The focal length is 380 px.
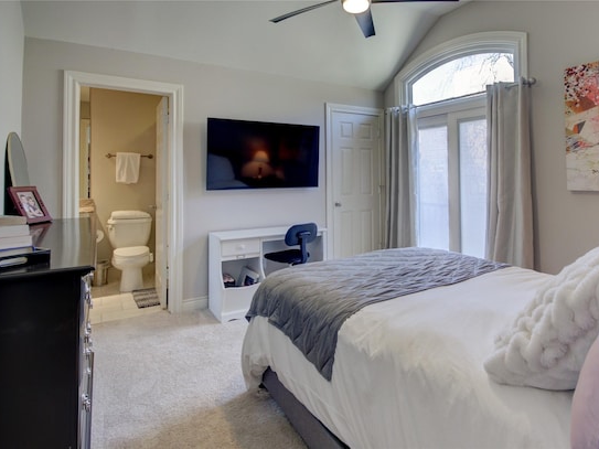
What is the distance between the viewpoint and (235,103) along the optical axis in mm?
3809

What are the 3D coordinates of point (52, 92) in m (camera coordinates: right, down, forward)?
(-1.95, -1.05, 3.09)

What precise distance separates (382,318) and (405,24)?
3580 millimetres

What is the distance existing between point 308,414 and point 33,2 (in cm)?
331

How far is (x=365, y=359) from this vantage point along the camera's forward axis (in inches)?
50.1

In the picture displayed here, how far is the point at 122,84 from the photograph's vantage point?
10.8 ft

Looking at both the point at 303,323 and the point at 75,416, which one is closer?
the point at 75,416

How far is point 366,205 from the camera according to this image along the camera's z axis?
4698 mm

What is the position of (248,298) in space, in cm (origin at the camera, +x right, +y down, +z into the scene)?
(-47, 69, 355)

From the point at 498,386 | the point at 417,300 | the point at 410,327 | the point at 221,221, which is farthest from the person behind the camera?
the point at 221,221

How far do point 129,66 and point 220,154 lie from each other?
1040 millimetres

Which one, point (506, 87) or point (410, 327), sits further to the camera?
point (506, 87)

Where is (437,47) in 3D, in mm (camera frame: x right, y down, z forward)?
(1458, -1862, 3894)

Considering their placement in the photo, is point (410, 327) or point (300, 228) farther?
point (300, 228)

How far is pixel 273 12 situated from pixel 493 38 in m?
2.04

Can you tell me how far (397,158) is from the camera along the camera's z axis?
14.1 ft

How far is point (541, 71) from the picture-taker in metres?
3.05

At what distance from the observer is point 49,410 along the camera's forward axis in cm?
93

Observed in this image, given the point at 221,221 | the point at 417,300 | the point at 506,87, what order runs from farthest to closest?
1. the point at 221,221
2. the point at 506,87
3. the point at 417,300

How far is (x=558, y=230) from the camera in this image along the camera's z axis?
2989 millimetres

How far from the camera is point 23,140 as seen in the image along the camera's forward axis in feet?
9.86

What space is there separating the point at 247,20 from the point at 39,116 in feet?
6.19

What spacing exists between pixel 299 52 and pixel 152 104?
2.24 m
